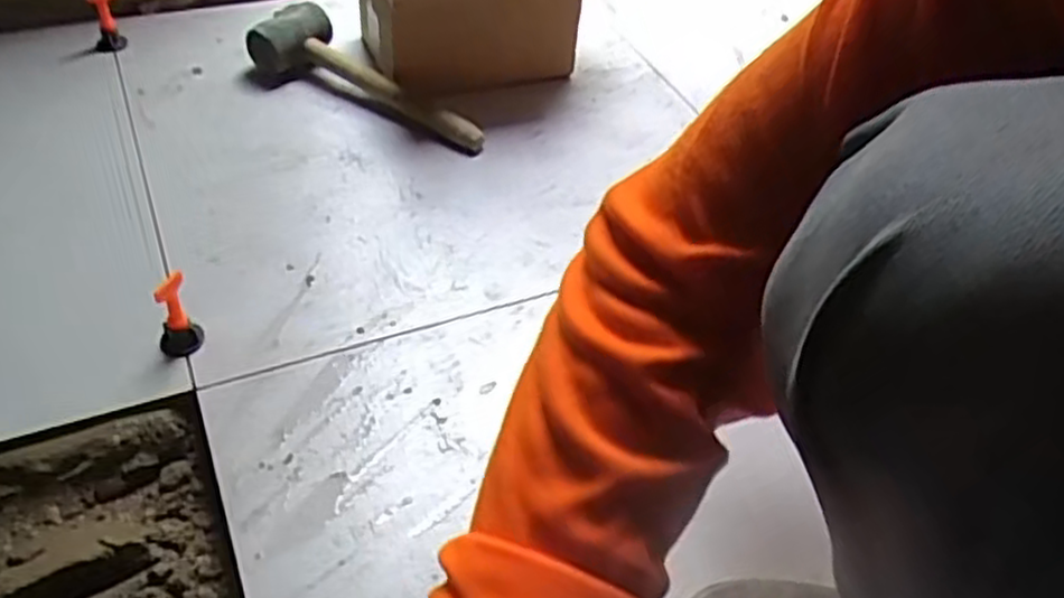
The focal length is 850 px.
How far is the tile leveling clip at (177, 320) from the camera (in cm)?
66.3
